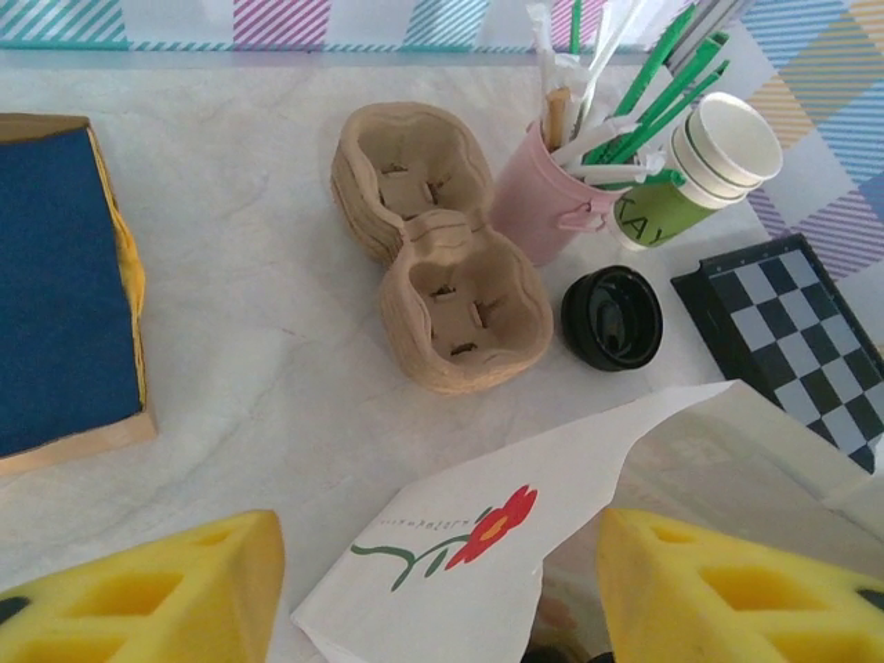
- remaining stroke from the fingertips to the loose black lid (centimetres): 36
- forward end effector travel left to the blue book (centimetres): 23
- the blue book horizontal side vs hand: left
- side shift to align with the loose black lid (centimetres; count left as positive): -16
